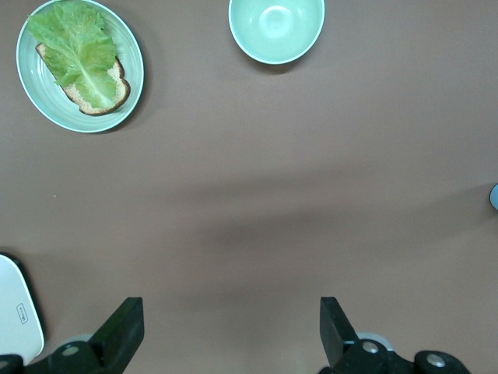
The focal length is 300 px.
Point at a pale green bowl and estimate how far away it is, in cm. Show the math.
Pixel: (275, 31)
Endpoints: (232, 32), (320, 32)
Size in pixels = 320 − 232 = 88 px
True size ≈ 12.7 cm
Depth = focal length × true size ÷ size in pixels = 300 × 12.7 ÷ 88 = 43.3 cm
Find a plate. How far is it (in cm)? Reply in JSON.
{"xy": [47, 97], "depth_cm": 49.2}
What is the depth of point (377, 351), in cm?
10.1
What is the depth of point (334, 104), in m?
0.50
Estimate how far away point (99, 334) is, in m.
0.12
